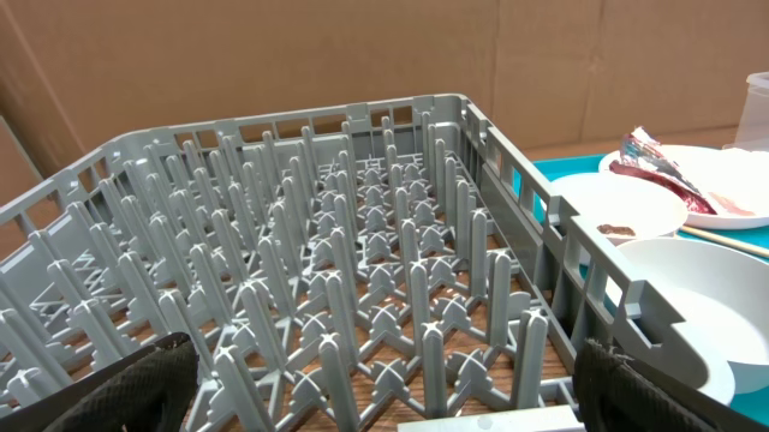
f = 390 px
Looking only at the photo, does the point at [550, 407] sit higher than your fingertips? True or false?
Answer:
False.
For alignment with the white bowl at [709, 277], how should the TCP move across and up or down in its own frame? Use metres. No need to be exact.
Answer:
right 0.25; down 0.10
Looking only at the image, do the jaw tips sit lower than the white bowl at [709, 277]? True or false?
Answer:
True.
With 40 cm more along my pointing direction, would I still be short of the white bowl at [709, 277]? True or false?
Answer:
False.
